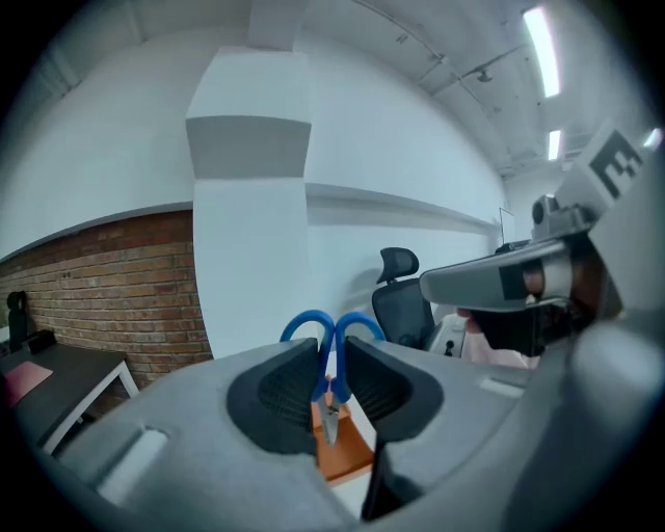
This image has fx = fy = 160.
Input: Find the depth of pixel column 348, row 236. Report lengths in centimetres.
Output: It's about 86.1 cm away.
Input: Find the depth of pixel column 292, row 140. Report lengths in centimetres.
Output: It's about 43.7 cm away.
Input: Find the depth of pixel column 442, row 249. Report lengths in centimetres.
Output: It's about 126.5 cm away.
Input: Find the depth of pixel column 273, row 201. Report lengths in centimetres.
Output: It's about 52.2 cm away.
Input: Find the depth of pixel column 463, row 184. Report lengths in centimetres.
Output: It's about 122.3 cm away.
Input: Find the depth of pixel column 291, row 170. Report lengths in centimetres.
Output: It's about 52.5 cm away.
